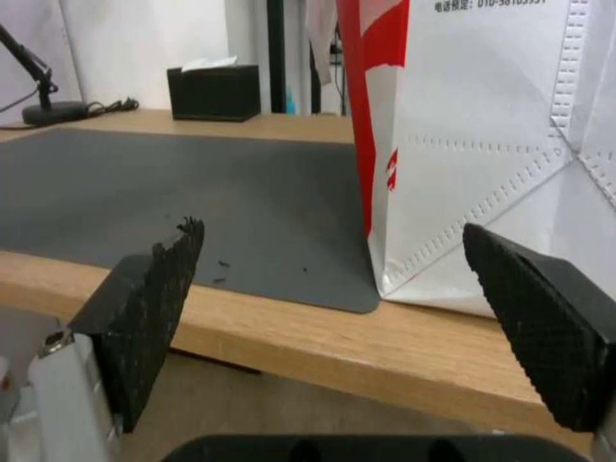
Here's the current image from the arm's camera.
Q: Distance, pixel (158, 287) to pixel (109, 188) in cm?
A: Looks like 44.2 centimetres.
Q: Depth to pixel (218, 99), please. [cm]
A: Estimated at 77.3 centimetres.
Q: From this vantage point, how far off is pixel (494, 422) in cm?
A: 21.8 centimetres.
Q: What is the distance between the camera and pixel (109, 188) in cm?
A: Its depth is about 45.6 centimetres.
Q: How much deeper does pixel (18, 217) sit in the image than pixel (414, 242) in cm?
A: I'd say 13.7 centimetres.
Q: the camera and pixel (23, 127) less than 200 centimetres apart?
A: Yes.
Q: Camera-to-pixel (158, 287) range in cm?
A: Roughly 9.5 centimetres.
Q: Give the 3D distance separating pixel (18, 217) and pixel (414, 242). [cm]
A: roughly 47.3 centimetres
